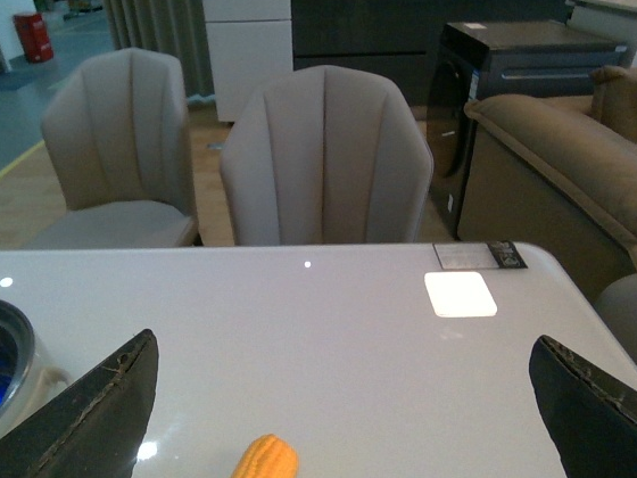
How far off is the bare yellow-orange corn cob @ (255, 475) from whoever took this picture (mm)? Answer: Roughly 368mm.
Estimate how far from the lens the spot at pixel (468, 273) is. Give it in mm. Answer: Somewhere near 725mm.
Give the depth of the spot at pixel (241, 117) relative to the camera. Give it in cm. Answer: The spot at pixel (241, 117) sits about 103.7cm away.
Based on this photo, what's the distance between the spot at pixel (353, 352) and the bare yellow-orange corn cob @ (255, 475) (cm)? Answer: The distance is about 23.8cm.
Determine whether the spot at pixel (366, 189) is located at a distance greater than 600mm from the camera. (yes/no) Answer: Yes
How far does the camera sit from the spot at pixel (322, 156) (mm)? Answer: It's about 1079mm away.
